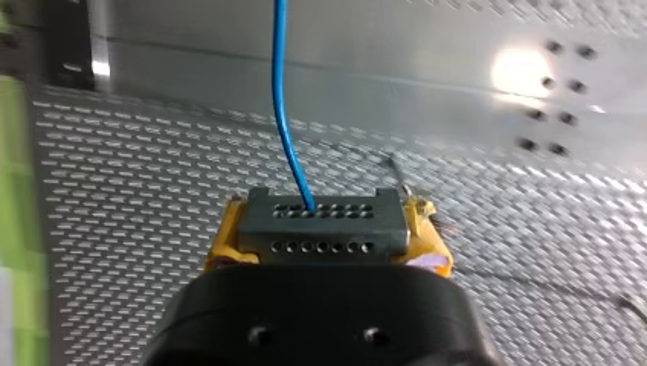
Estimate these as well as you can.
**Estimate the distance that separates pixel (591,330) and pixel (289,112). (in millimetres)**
434 millimetres

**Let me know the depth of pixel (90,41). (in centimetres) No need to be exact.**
44 centimetres

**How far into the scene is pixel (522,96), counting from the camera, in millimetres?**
455 millimetres

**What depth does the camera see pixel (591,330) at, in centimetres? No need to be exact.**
54 centimetres

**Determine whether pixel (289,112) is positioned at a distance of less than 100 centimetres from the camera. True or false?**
true

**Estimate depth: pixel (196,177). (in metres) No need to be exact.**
0.50 metres

